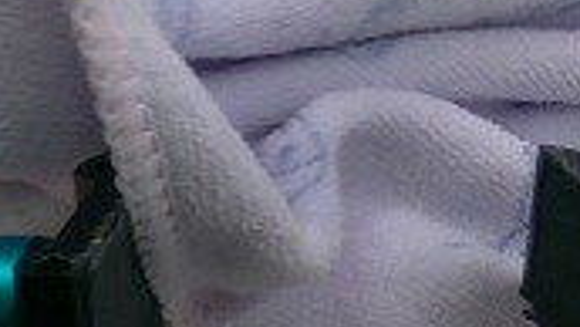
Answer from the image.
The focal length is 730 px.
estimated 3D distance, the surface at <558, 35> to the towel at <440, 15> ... 2.0 cm.
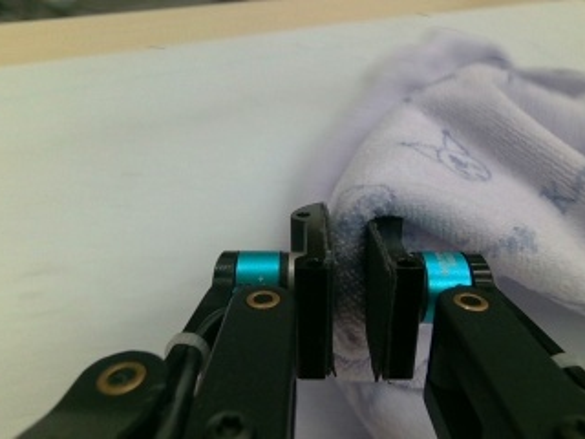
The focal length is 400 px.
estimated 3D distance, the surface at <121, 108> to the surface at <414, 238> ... 15.9 cm.
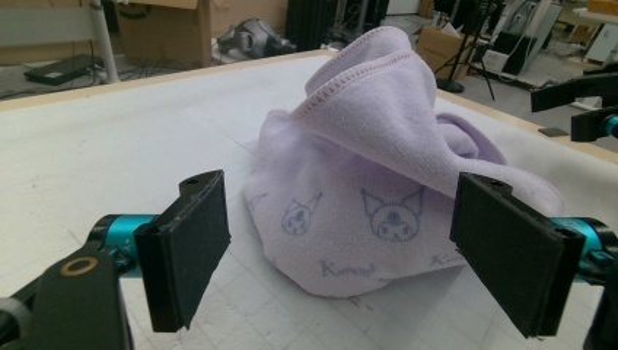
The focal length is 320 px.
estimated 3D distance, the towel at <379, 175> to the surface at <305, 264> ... 6.4 cm.
